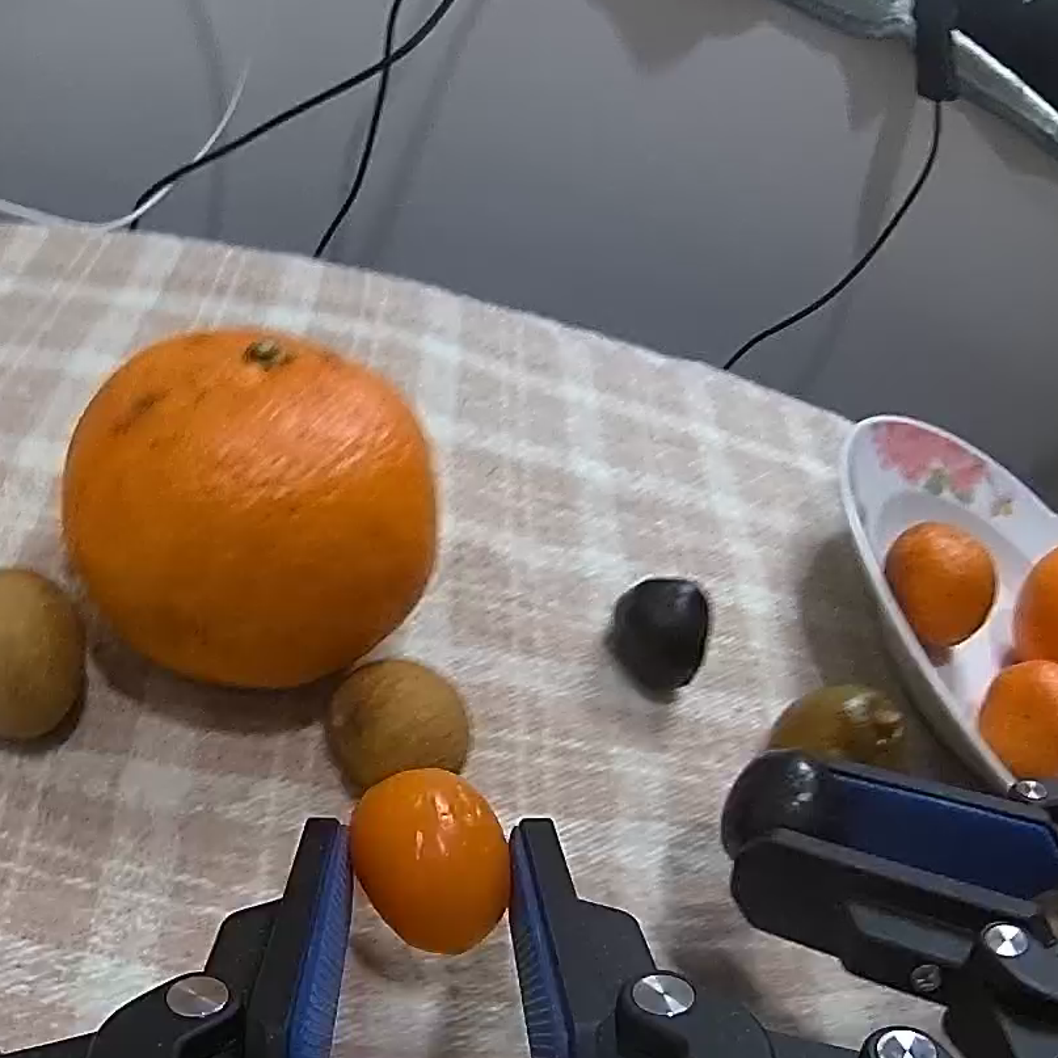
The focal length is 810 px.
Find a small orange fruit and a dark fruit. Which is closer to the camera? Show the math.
Small orange fruit: at (428, 843), depth ≈ 11.2 cm
Dark fruit: at (660, 619), depth ≈ 17.6 cm
Comparison: 11.2 < 17.6
Closer: small orange fruit
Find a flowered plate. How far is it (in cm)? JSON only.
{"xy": [901, 471], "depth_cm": 24.8}
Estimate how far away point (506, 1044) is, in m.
0.128
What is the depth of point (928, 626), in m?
0.207
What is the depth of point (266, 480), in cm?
12.4
